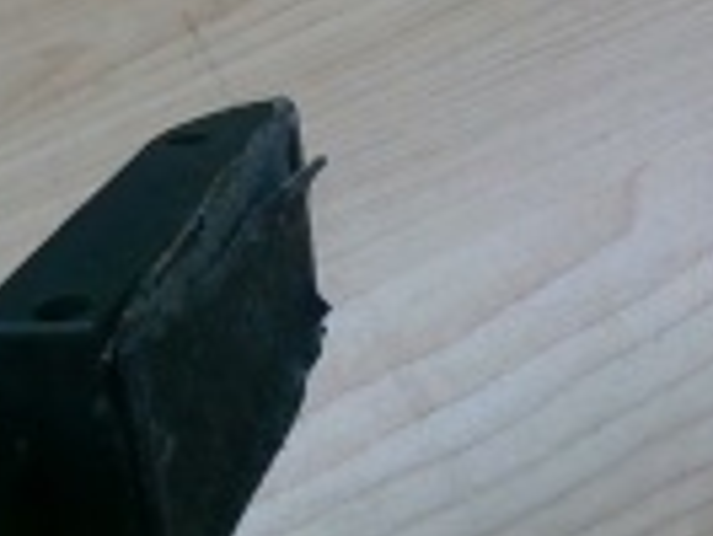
### Figure out whether point column 388, row 495 or point column 45, row 335 is nearer the camera.
a: point column 388, row 495
b: point column 45, row 335
b: point column 45, row 335

### Now find how far point column 77, row 324 is from point column 67, row 8.
a: 0.76 m
b: 0.42 m
c: 0.23 m
d: 0.13 m
c: 0.23 m

### What's the length of the vector from point column 211, row 222 to point column 420, row 168?
a: 0.27 m
b: 0.10 m
c: 0.16 m
c: 0.16 m

### So is point column 211, row 222 further from the camera than 0.06 m, would you say?
a: Yes
b: No
a: Yes

### So how far away from us is point column 67, row 8 in this picture?
a: 0.15 m
b: 0.30 m
b: 0.30 m

### Looking at this photo, what's the depth of point column 77, row 324?
a: 0.08 m
b: 0.52 m
c: 0.28 m
d: 0.15 m
a: 0.08 m

